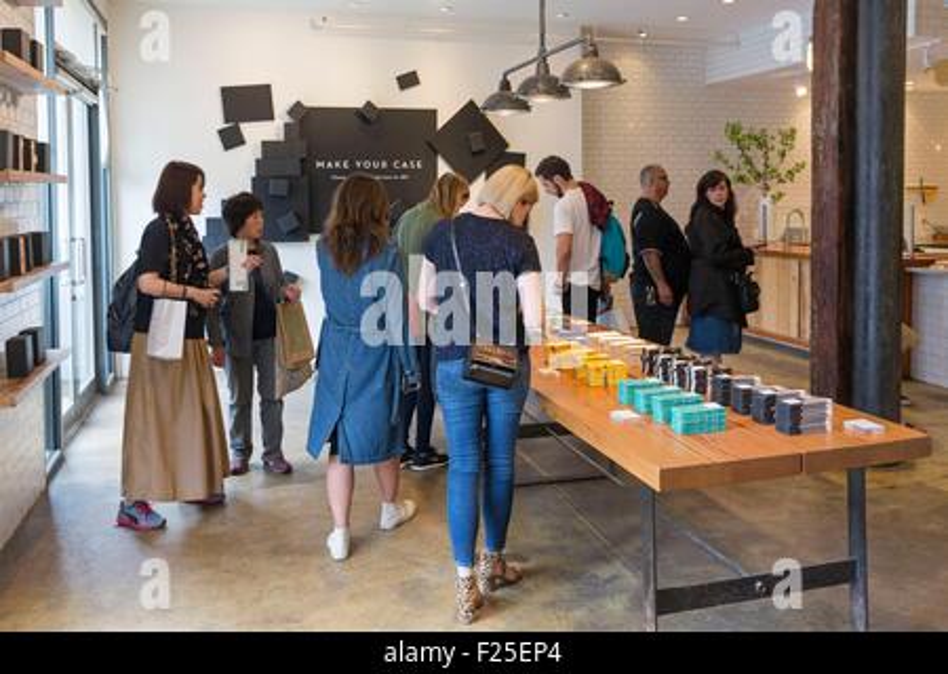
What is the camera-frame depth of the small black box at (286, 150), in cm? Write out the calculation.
Edges: (261, 149), (305, 149)
Actual size across the view ~ 40.4 cm
Size in pixels = 305 - 261 = 44 px
Focal length ~ 930 px
Depth = focal length * actual size / size in pixels = 930 * 40.4 / 44 = 853.9 cm
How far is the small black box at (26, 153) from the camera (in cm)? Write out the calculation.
Edges: (28, 137), (28, 171)
Actual size across the view ~ 13.7 cm
Size in pixels = 171 - 137 = 34 px
Depth = focal length * actual size / size in pixels = 930 * 13.7 / 34 = 374.7 cm
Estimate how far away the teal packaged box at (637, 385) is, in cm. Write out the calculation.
Edges: (618, 387), (662, 385)
Actual size across the view ~ 15.4 cm
Size in pixels = sqrt((662 - 618)**2 + (387 - 385)**2) = 44 px
Depth = focal length * actual size / size in pixels = 930 * 15.4 / 44 = 325.5 cm
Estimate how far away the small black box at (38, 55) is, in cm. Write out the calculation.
Edges: (37, 40), (37, 70)
Actual size across the view ~ 12.1 cm
Size in pixels = 70 - 40 = 30 px
Depth = focal length * actual size / size in pixels = 930 * 12.1 / 30 = 375.1 cm
